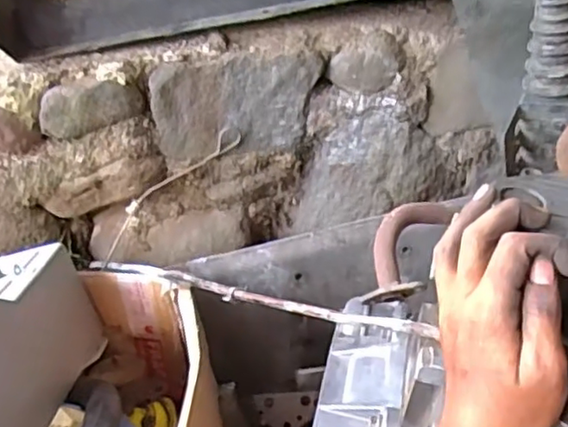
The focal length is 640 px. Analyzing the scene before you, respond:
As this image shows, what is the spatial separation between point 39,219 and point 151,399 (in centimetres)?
28.8

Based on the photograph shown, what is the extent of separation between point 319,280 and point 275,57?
1.121 ft

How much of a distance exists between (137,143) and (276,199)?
0.22 m

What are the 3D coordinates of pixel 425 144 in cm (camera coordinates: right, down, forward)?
(20.7, -10.1, 93.4)

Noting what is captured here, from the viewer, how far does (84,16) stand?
0.84 m

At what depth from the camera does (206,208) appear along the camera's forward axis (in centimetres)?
92.5

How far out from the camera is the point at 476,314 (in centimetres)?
35.3

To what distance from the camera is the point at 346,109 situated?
2.926ft

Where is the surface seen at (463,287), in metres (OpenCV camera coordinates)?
(0.104, 0.043, 0.366)

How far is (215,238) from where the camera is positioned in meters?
0.93

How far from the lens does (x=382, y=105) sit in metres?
0.89

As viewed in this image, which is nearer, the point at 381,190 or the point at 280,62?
the point at 280,62

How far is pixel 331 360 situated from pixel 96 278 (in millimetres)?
402

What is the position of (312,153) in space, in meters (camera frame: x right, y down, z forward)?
(0.040, -0.087, 0.923)

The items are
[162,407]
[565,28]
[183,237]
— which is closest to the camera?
[565,28]

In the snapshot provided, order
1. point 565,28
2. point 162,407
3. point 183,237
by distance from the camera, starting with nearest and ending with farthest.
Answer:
point 565,28 → point 162,407 → point 183,237

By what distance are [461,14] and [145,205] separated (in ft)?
1.62

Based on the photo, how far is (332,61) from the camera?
86.8cm

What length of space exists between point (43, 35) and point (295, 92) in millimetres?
336

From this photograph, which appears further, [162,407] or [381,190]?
[381,190]

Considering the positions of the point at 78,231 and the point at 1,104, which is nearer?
the point at 1,104

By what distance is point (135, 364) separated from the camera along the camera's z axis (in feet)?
2.81

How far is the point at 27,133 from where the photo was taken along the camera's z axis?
2.741ft
